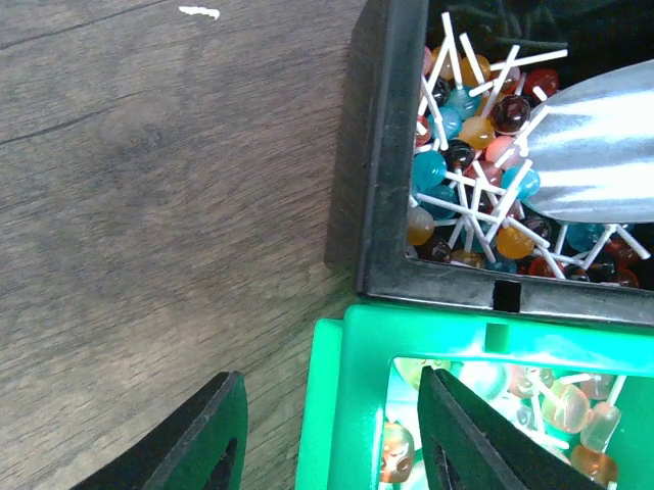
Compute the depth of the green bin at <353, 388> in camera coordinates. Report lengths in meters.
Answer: Approximately 0.084m
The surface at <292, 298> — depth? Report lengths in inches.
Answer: Approximately 6.3in
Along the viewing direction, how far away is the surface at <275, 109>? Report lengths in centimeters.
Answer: Approximately 16.2cm
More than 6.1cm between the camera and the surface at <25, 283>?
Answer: Yes
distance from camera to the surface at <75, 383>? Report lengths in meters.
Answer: Approximately 0.139m
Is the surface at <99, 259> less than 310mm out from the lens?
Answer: Yes
